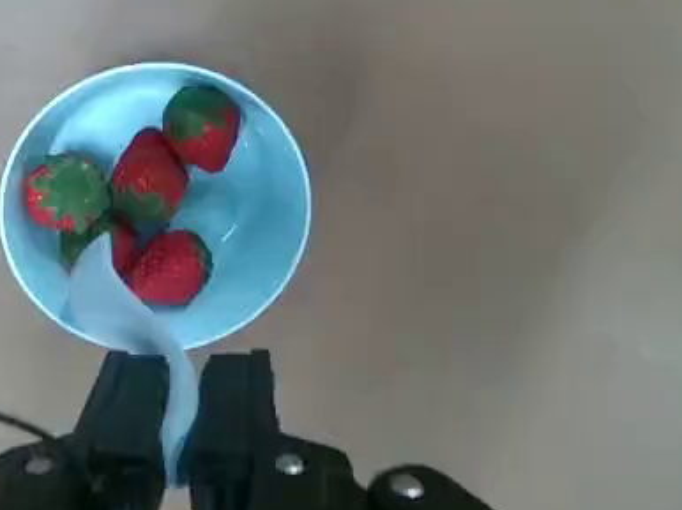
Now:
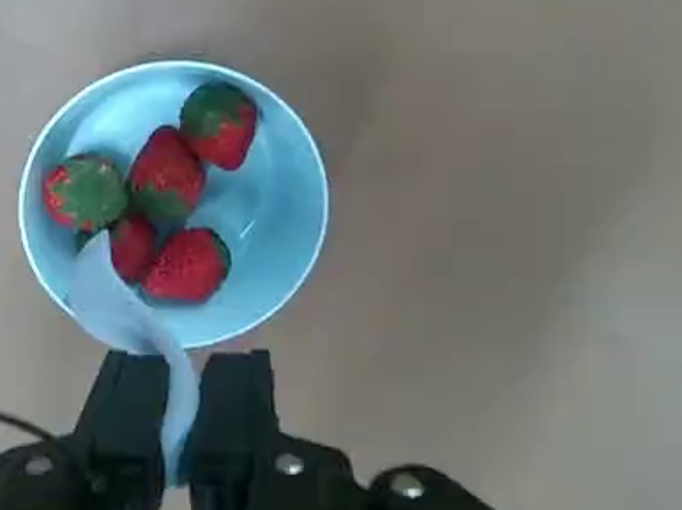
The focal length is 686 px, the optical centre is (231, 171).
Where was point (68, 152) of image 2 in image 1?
[50, 152]
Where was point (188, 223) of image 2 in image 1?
[170, 225]
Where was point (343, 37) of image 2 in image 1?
[326, 38]
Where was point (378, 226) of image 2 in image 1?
[362, 227]
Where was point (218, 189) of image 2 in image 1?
[200, 192]
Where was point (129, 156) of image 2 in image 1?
[112, 157]
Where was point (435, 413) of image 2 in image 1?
[420, 414]
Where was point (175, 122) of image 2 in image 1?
[158, 124]
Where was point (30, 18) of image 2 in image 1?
[11, 19]
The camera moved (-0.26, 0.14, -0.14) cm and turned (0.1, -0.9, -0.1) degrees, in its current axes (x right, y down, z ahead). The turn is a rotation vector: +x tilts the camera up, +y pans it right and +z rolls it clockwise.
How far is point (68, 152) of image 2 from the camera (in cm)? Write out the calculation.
Same point in image 1: (50, 152)
Lens distortion: small
With the camera's turn undone = (50, 152) rotated by (-0.1, 0.9, 0.1) degrees = (62, 153)
Disparity in x = 62 - 68 = -6 px, too small to triangulate
Estimated depth ~ 28.7 cm
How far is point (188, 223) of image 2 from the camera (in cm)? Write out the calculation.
Same point in image 1: (170, 225)
Lens distortion: small
With the camera's turn undone = (170, 225) rotated by (-0.1, 0.9, 0.1) degrees = (181, 226)
Disparity in x = 181 - 188 = -7 px, too small to triangulate
Estimated depth ~ 30.7 cm
